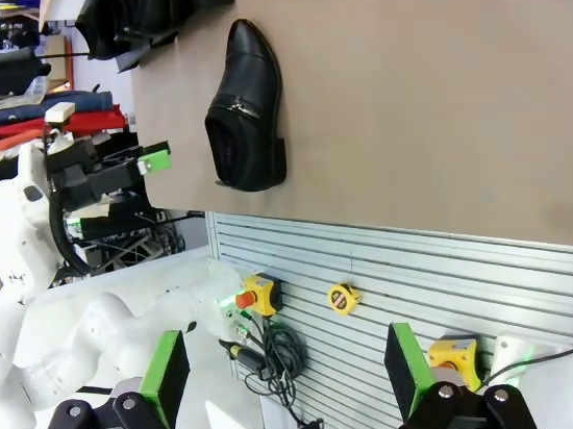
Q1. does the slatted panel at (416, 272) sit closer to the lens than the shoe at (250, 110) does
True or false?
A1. false

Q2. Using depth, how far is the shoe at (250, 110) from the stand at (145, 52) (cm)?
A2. 40.6 cm

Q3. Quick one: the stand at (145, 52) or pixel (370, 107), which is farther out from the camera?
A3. the stand at (145, 52)

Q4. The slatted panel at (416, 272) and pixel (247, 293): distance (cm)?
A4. 39.0 cm

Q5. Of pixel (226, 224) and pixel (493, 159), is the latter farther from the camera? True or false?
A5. false

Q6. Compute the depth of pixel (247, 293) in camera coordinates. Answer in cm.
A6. 83.4 cm

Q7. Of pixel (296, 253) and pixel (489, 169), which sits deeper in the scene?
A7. pixel (296, 253)

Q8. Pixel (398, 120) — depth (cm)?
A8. 42.2 cm

